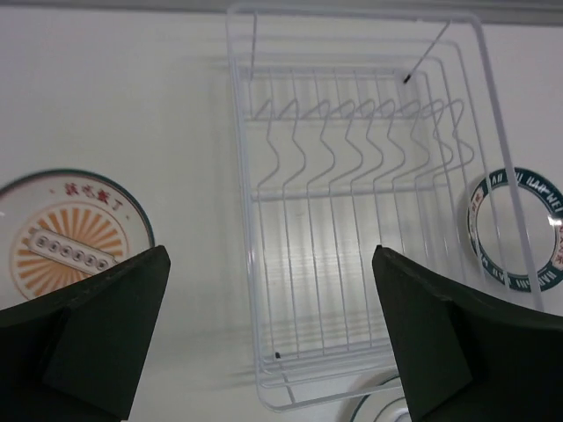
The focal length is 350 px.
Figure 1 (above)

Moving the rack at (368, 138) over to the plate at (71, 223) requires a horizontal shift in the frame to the left.
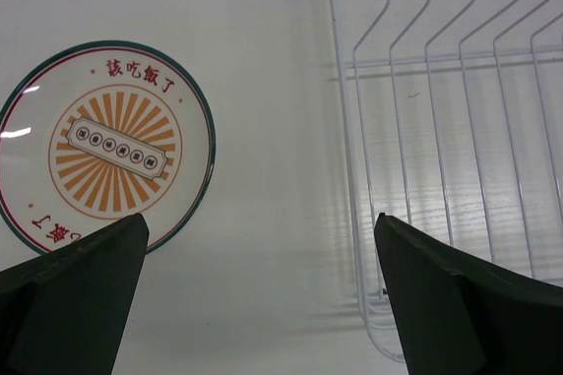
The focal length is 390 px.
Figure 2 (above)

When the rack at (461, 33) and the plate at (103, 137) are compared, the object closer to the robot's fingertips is the plate.
